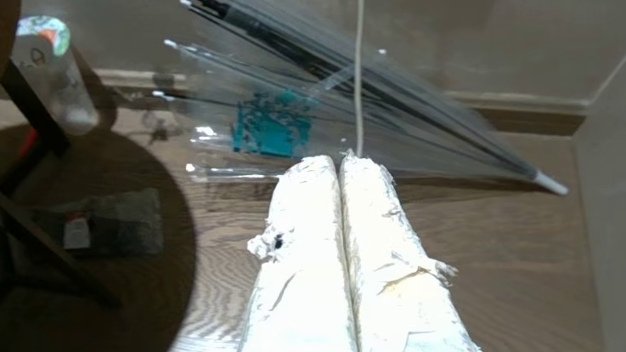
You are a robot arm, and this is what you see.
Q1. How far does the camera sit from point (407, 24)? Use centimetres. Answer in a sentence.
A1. The depth is 71.7 centimetres.

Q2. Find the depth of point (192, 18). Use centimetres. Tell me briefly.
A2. Roughly 71.5 centimetres.

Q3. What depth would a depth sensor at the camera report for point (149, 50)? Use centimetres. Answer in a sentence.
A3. The camera is 79.1 centimetres from point (149, 50).

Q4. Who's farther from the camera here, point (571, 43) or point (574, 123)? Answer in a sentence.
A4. Point (574, 123) is farther.

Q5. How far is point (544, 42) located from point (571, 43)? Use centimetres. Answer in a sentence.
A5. The distance is about 3.3 centimetres.

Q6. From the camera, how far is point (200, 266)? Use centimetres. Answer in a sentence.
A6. That's 76.3 centimetres.

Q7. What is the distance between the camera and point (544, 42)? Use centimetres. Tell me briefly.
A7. Depth: 72.9 centimetres.

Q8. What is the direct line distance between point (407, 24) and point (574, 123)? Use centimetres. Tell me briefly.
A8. About 33.1 centimetres, straight-line.

